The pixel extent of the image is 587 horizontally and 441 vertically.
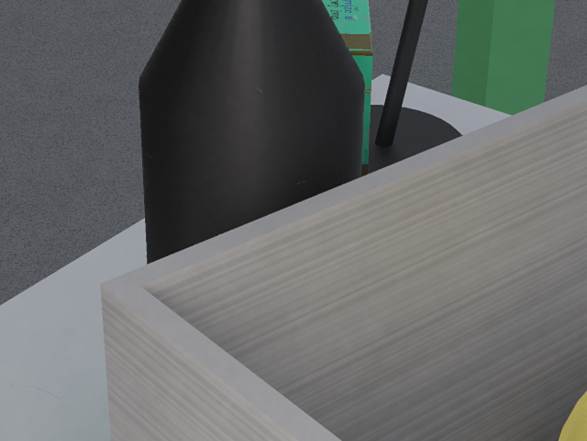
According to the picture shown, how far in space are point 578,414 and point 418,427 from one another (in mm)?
67

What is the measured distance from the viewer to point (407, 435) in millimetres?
592

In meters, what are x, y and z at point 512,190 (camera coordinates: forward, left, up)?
(0.569, -0.086, 0.012)

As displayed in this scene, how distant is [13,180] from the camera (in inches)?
96.76

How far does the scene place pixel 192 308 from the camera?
0.478 meters

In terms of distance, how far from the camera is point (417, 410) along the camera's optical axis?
58.9 centimetres

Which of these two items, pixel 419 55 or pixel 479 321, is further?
pixel 419 55

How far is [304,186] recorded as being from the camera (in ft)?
1.776

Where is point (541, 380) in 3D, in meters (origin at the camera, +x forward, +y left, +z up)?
(0.644, -0.111, -0.071)

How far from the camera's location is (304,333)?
20.54 inches

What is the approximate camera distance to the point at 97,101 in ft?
8.921

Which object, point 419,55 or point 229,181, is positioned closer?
point 229,181

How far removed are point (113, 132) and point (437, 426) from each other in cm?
205.9

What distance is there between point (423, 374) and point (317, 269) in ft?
0.307

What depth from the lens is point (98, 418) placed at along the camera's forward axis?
75.0cm

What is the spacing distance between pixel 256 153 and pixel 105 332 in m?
0.098

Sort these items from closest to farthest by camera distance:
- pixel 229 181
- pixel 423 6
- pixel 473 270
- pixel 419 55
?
pixel 229 181 → pixel 473 270 → pixel 423 6 → pixel 419 55

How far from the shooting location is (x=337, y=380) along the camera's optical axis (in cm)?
54.6

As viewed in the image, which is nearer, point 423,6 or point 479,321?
point 479,321

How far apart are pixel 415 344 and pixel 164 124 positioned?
0.132 m

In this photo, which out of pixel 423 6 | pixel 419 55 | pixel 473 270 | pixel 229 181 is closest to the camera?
pixel 229 181

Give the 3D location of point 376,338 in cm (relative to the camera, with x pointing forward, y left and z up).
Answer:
(55.1, -3.2, -4.5)

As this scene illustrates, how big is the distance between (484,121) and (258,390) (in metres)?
0.659
